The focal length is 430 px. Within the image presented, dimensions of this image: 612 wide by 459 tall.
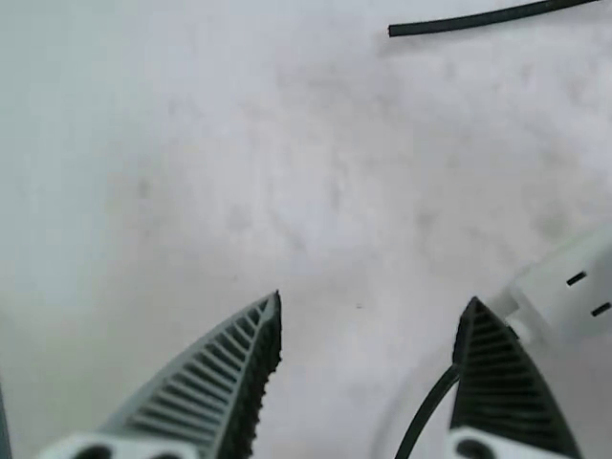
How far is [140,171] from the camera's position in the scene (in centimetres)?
19.0

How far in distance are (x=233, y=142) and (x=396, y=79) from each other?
0.069 m

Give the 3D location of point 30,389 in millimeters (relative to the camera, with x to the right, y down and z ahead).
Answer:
(-118, 73, 193)

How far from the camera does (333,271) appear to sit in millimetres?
168

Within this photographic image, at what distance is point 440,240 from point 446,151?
0.109 ft

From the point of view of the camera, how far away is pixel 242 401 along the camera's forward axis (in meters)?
0.091

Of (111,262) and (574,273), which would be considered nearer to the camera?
(574,273)

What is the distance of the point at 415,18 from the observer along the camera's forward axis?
16.8 centimetres

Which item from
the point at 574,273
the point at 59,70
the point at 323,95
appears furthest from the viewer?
the point at 59,70

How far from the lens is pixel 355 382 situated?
0.163 m

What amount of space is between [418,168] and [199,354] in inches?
4.16

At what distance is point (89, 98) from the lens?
0.198 metres

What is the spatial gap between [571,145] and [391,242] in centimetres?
7.0

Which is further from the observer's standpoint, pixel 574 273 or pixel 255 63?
pixel 255 63

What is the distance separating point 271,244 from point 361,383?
2.48 inches

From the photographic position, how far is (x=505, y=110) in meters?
0.159

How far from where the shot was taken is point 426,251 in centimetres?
16.1

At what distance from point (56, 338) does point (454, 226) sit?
17.4cm

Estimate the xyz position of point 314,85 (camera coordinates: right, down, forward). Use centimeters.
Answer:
(0.7, -5.6, 17.5)

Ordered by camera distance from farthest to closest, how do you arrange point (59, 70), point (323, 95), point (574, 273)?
1. point (59, 70)
2. point (323, 95)
3. point (574, 273)

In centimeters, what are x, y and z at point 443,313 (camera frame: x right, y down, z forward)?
(5.3, 3.2, 15.8)

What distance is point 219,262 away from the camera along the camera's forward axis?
17.8cm

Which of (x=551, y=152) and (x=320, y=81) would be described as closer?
(x=551, y=152)
